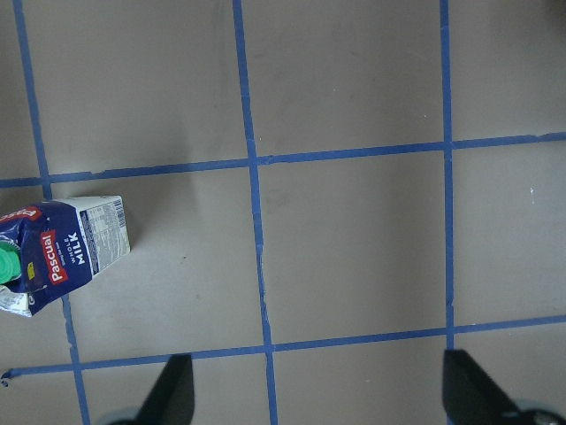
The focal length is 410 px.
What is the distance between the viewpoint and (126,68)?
465 millimetres

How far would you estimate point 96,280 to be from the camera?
0.50m

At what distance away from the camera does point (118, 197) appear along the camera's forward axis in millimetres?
485

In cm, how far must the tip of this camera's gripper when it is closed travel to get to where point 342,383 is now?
41.9

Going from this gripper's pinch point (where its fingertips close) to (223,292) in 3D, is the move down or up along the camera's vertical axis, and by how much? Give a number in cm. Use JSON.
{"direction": "down", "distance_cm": 4.2}

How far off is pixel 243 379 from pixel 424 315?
0.25m

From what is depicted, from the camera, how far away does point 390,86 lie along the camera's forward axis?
48.2 cm

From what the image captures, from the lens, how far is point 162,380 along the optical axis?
0.12m

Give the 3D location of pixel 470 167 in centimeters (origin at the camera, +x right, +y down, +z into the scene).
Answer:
(22.6, -5.5, 50.2)

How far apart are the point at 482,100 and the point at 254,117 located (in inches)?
10.71

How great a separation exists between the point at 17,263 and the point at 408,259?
413 millimetres

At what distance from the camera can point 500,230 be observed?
51.6cm

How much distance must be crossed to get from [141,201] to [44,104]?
0.15 m

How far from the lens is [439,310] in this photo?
0.53 meters

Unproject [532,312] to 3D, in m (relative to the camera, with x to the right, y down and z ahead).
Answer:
(0.324, 0.130, 0.536)

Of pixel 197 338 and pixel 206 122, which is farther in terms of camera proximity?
pixel 197 338

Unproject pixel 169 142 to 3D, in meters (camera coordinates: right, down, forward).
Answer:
(-0.135, -0.081, 0.481)

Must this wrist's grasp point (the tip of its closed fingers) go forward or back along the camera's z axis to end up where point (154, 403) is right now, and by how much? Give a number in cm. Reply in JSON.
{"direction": "back", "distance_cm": 4.7}

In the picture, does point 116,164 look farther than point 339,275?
No

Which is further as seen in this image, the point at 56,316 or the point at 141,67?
the point at 56,316

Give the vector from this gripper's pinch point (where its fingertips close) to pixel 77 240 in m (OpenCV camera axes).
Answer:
(-0.203, -0.032, 0.220)

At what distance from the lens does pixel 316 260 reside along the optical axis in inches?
20.13

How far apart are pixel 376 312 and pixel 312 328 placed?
8.4 centimetres

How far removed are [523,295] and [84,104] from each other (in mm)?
588

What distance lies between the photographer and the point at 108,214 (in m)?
0.45
